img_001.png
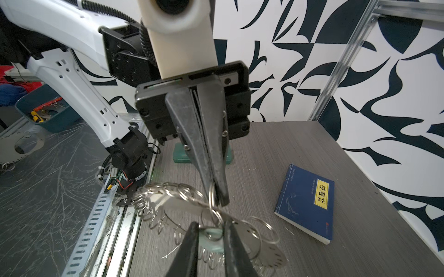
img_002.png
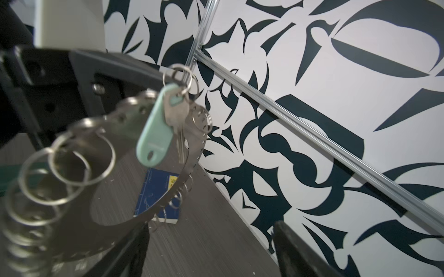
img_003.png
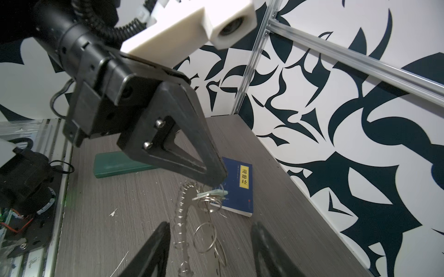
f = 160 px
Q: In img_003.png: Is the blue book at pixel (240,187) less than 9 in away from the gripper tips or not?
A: No.
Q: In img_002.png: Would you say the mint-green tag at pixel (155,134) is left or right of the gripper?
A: Left.
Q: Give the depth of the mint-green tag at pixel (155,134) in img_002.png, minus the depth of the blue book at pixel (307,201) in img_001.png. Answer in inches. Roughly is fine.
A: -13 in.
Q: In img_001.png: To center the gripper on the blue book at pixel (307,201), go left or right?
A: Right.
